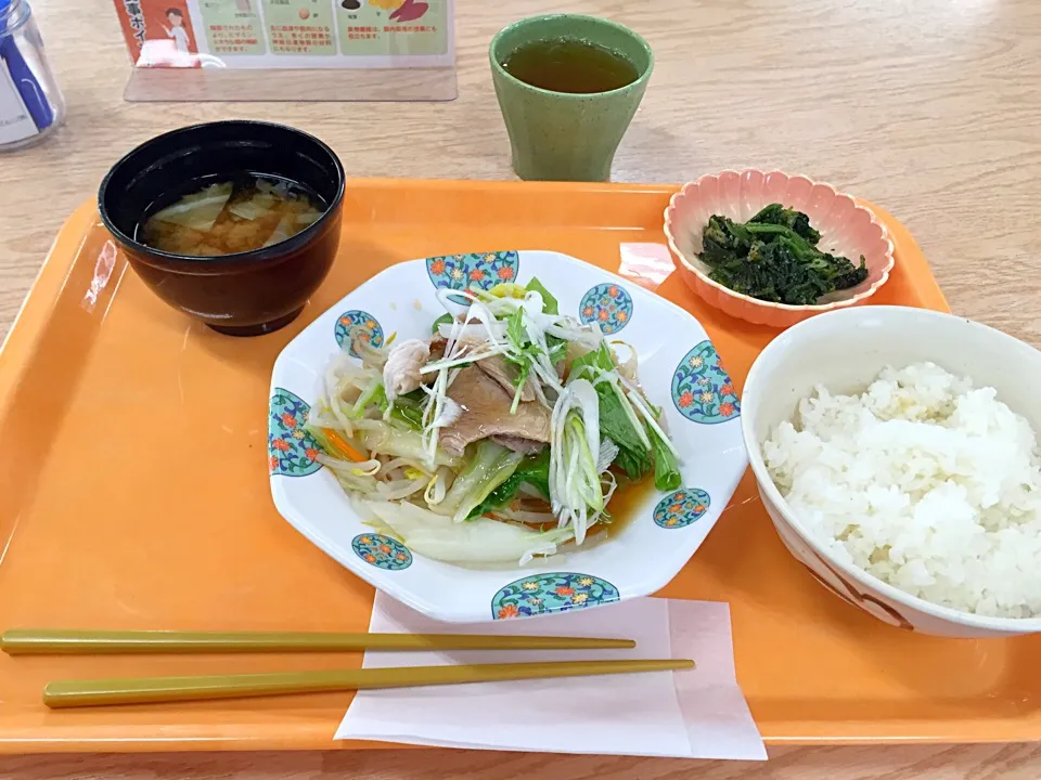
### Could you estimate how far the cabbage piece @ (x=463, y=534) is from the camera?
39.3 cm

### How far apart, point to point, are the pink scalloped bowl @ (x=743, y=205) and the cabbage piece @ (x=463, y=534)?
24.7 cm

### Estimate the distance from the camera to the yellow chopstick @ (x=320, y=680).
35.3 cm

### The yellow chopstick @ (x=320, y=680) and the white floral patterned plate @ (x=570, y=569): distance?
9.3 cm

### Does the pink scalloped bowl @ (x=743, y=205) appear deeper in the image than the white floral patterned plate?
yep

### Estimate the camera's range to the surface at (x=128, y=440).
43.0 cm

### The white paper napkin vs the surface at (x=750, y=338): is the first one nearer the camera?
yep

